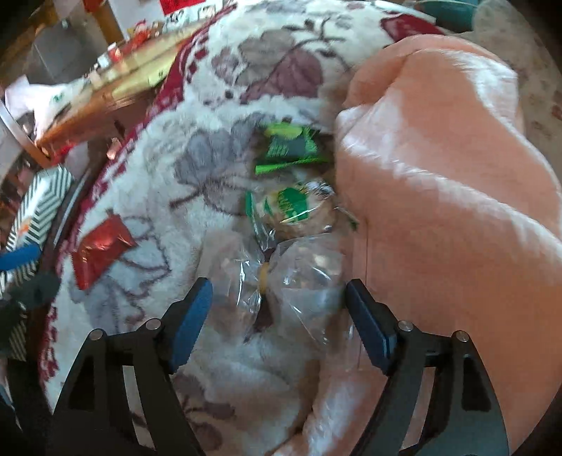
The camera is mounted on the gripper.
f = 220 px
**Under 0.23 meters from the camera, the spot at <261, 184>? Yes or no?**
yes

**i need the depth for the spot at <334, 236>
(in m)**
0.124

**distance from camera to the spot at <376, 135> (m)?**
0.138

**Which is the more faraway one, the spot at <220, 341> or the spot at <140, 389>?**
spot at <220, 341>

